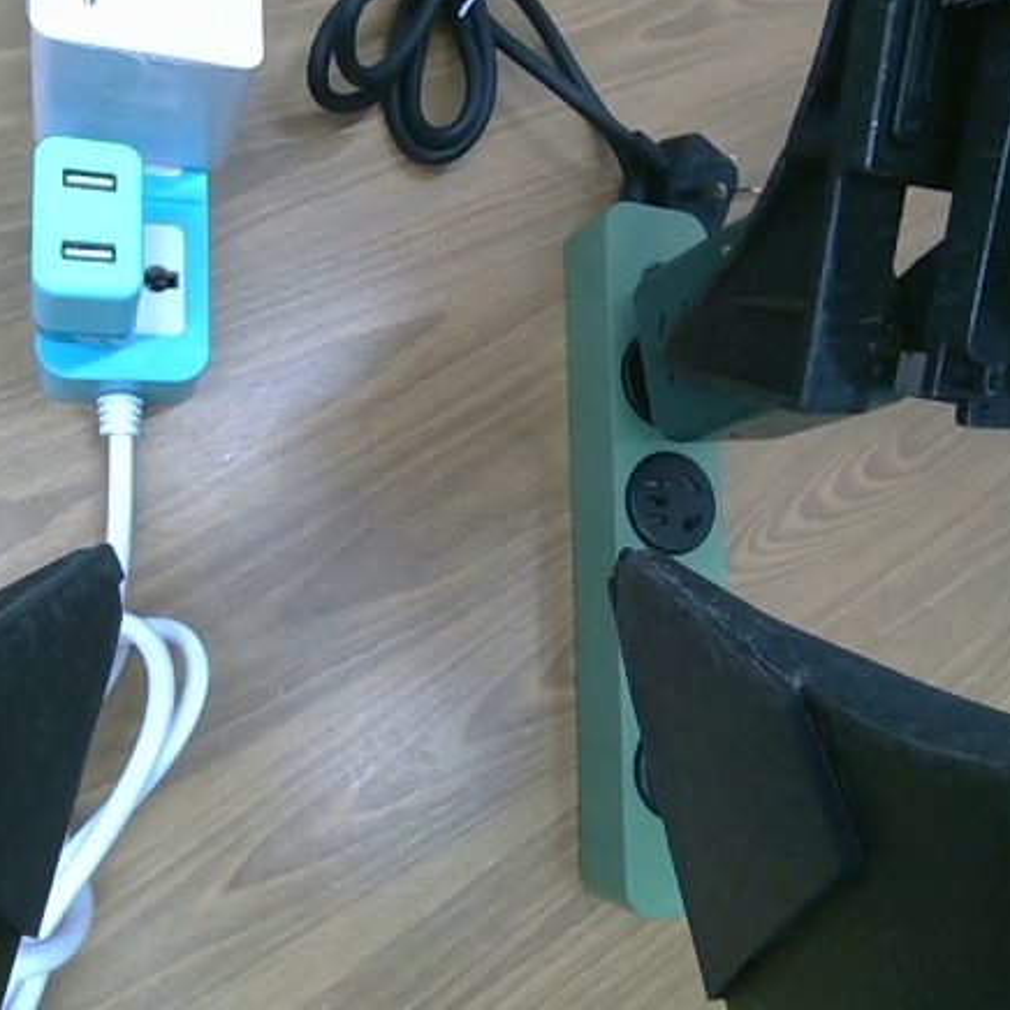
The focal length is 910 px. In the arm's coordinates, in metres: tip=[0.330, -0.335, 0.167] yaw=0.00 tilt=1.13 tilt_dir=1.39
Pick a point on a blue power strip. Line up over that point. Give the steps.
Blue power strip: at (160, 360)
Where the gripper would land: (223, 613)
Gap right in the image ≈ -0.026 m
Gap up in the image ≈ 0.071 m
Image right, in the arm's axes = (cos(yaw), sin(yaw)) = (cos(0.00), sin(0.00)) = (1.000, 0.000)
Image up, in the arm's axes = (-sin(yaw), cos(yaw)) = (0.000, 1.000)
Move = gap right * image right + gap up * image up = -0.026 * (1.000, 0.000) + 0.071 * (0.000, 1.000) = (-0.026, 0.071) m
New position = tip + move = (0.330, -0.335) + (-0.026, 0.071) = (0.304, -0.264) m
Distance to move = sqrt((-0.026)^2 + 0.071^2) = 0.076 m
Lined up to begin with (within 0.02 m)? 0.076 >= 0.02, so no
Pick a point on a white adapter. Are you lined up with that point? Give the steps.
White adapter: at (147, 35)
Where the gripper would land: (223, 613)
Gap right in the image ≈ -0.038 m
Gap up in the image ≈ 0.132 m
Image right, in the arm's axes = (cos(yaw), sin(yaw)) = (cos(0.00), sin(0.00)) = (1.000, 0.000)
Image up, in the arm's axes = (-sin(yaw), cos(yaw)) = (0.000, 1.000)
Move = gap right * image right + gap up * image up = -0.038 * (1.000, 0.000) + 0.132 * (0.000, 1.000) = (-0.038, 0.132) m
New position = tip + move = (0.330, -0.335) + (-0.038, 0.132) = (0.292, -0.203) m
Distance to move = sqrt((-0.038)^2 + 0.132^2) = 0.137 m
Lined up (within 0.02 m)? 0.137 >= 0.02, so no
